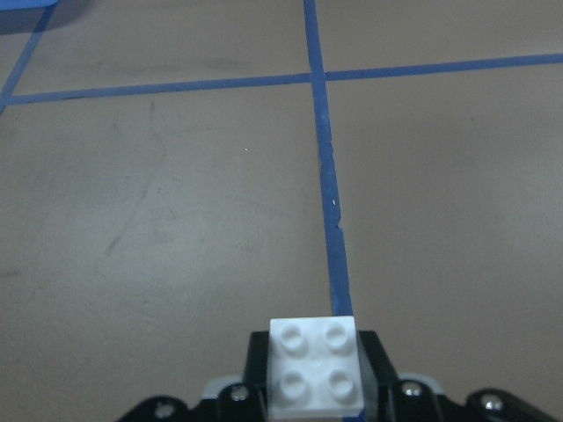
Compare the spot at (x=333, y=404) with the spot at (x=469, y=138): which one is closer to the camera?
I'd say the spot at (x=333, y=404).

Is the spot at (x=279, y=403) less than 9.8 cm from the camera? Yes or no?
No

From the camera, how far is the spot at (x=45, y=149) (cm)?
The spot at (x=45, y=149) sits about 27.8 cm away.

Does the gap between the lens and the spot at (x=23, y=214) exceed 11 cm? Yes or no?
Yes

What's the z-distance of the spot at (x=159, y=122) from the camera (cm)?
I'd estimate 28.4 cm.

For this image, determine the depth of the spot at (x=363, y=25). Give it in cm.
Close to 32.7 cm.

